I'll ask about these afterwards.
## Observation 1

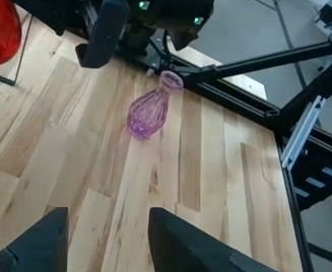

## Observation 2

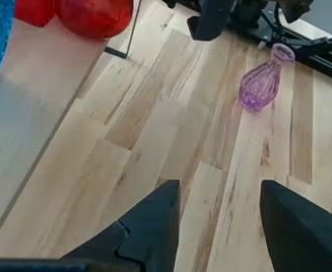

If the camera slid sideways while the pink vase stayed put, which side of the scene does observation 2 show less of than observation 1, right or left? right
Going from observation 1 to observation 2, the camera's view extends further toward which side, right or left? left
